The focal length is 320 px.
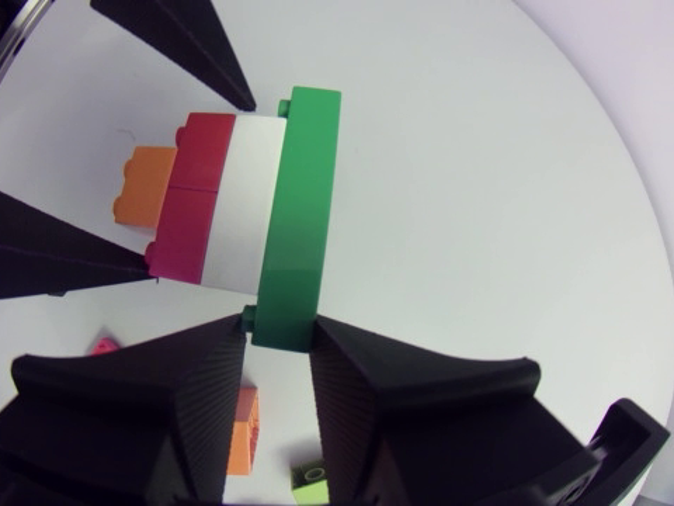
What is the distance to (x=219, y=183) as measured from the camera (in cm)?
11.7

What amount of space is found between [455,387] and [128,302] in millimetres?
208

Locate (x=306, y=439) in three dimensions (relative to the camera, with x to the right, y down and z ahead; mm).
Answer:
(-15, 125, 188)

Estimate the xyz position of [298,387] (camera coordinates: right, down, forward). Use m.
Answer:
(-0.022, 0.087, 0.193)

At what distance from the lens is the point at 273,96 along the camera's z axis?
222mm

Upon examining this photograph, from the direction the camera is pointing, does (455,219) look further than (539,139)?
No

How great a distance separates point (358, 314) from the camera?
0.678ft

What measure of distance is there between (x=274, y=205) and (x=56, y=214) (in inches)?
7.95

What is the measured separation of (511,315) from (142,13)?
284 millimetres

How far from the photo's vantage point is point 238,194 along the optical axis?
0.386 feet

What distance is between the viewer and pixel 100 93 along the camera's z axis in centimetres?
19.8

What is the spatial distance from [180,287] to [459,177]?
221mm

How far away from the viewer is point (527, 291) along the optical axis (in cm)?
23.3

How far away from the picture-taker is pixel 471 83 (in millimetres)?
260

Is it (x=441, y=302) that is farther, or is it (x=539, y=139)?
(x=539, y=139)

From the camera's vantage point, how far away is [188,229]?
0.370ft

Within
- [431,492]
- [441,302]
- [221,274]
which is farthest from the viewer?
[441,302]

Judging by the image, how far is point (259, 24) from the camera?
0.234 m

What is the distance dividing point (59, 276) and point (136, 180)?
6.0 centimetres

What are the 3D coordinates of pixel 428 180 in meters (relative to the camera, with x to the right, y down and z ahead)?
(0.071, -0.053, 0.231)

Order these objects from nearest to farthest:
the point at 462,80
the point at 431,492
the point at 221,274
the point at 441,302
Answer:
the point at 431,492
the point at 221,274
the point at 441,302
the point at 462,80

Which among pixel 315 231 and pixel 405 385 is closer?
pixel 405 385

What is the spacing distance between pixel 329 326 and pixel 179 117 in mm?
203
